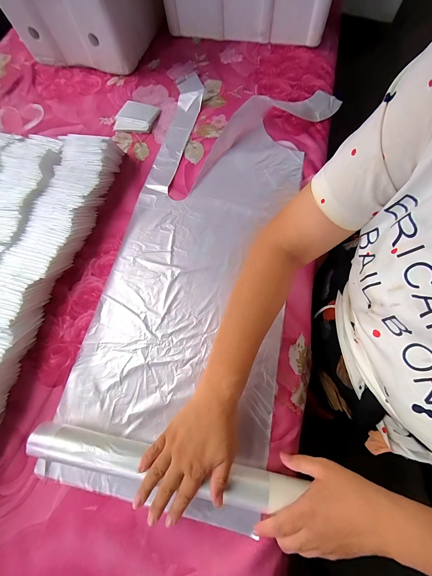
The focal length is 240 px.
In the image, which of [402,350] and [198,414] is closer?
[402,350]

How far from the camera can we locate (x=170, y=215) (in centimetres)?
45.7

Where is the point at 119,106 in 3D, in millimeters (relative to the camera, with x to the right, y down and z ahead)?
(-223, -419, 546)

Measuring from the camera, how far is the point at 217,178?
475 mm

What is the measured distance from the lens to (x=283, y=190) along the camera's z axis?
45.4 centimetres

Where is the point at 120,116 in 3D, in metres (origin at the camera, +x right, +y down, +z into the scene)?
(-0.209, -0.379, 0.522)

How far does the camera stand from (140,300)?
40.8 cm

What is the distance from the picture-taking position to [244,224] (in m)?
0.438

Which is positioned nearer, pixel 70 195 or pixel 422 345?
pixel 422 345

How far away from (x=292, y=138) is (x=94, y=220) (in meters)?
0.436

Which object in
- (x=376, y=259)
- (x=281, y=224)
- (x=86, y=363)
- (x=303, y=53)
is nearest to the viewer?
(x=376, y=259)

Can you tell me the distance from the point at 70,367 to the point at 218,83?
0.674 m

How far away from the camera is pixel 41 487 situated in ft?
1.090

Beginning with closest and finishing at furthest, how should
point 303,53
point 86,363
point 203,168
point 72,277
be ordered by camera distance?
point 86,363 → point 72,277 → point 203,168 → point 303,53

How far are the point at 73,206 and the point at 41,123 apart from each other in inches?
11.57

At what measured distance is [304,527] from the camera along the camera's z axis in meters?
0.252

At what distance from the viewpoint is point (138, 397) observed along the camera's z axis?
1.181ft

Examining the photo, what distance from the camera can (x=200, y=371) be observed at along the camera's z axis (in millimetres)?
365

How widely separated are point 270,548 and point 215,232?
0.444 m

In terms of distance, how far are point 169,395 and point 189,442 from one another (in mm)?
91

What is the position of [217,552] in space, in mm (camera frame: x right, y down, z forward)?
(2, 319, 299)

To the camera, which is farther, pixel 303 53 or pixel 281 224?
pixel 303 53

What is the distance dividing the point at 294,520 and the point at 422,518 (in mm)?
117
